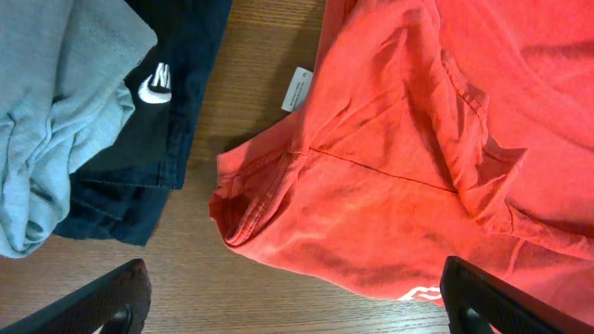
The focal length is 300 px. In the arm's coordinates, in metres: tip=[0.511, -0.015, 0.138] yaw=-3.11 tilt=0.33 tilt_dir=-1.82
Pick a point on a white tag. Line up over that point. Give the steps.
White tag: at (298, 91)
Spot straight below the gripper: (280, 194)
Error right in the picture: about 0.015 m
Error up in the picture: about 0.072 m
Picture right, in the arm's axes = (cos(yaw), sin(yaw)) = (cos(-3.11), sin(-3.11)) = (-1.000, -0.032)
Picture up, in the arm's axes = (-sin(yaw), cos(yaw)) = (0.032, -1.000)
Move = error right * picture right + error up * picture up = 0.015 * (-1.000, -0.032) + 0.072 * (0.032, -1.000) = (-0.013, -0.072) m
New position = tip + move = (0.511, -0.015) + (-0.013, -0.072) = (0.498, -0.087) m
Length of the move = sqrt((-0.013)^2 + (-0.072)^2) = 0.073 m
Lined up already (within 0.02 m)? 0.073 >= 0.02, so no
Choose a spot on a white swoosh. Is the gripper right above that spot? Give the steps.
White swoosh: at (153, 97)
Spot straight below the gripper: (280, 194)
Error right in the picture: about -0.075 m
Error up in the picture: about 0.062 m
Picture right, in the arm's axes = (cos(yaw), sin(yaw)) = (cos(-3.11), sin(-3.11)) = (-1.000, -0.032)
Picture up, in the arm's axes = (-sin(yaw), cos(yaw)) = (0.032, -1.000)
Move = error right * picture right + error up * picture up = -0.075 * (-1.000, -0.032) + 0.062 * (0.032, -1.000) = (0.077, -0.060) m
New position = tip + move = (0.511, -0.015) + (0.077, -0.060) = (0.588, -0.075) m
Length of the move = sqrt(0.077^2 + (-0.060)^2) = 0.098 m
Lined up (within 0.02 m)? 0.098 >= 0.02, so no
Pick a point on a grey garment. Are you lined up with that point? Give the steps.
Grey garment: at (75, 42)
Spot straight below the gripper: (280, 194)
Error right in the picture: about -0.092 m
Error up in the picture: about 0.083 m
Picture right, in the arm's axes = (cos(yaw), sin(yaw)) = (cos(-3.11), sin(-3.11)) = (-1.000, -0.032)
Picture up, in the arm's axes = (-sin(yaw), cos(yaw)) = (0.032, -1.000)
Move = error right * picture right + error up * picture up = -0.092 * (-1.000, -0.032) + 0.083 * (0.032, -1.000) = (0.095, -0.080) m
New position = tip + move = (0.511, -0.015) + (0.095, -0.080) = (0.606, -0.095) m
Length of the move = sqrt(0.095^2 + (-0.080)^2) = 0.124 m
Lined up (within 0.02 m)? 0.124 >= 0.02, so no
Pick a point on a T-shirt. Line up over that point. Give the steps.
T-shirt: at (425, 165)
Spot straight below the gripper: (280, 194)
Error right in the picture: about 0.113 m
Error up in the picture: about 0.016 m
Picture right, in the arm's axes = (cos(yaw), sin(yaw)) = (cos(-3.11), sin(-3.11)) = (-1.000, -0.032)
Picture up, in the arm's axes = (-sin(yaw), cos(yaw)) = (0.032, -1.000)
Move = error right * picture right + error up * picture up = 0.113 * (-1.000, -0.032) + 0.016 * (0.032, -1.000) = (-0.112, -0.020) m
New position = tip + move = (0.511, -0.015) + (-0.112, -0.020) = (0.399, -0.035) m
Length of the move = sqrt((-0.112)^2 + (-0.020)^2) = 0.114 m
Lined up already (within 0.02 m)? 0.114 >= 0.02, so no
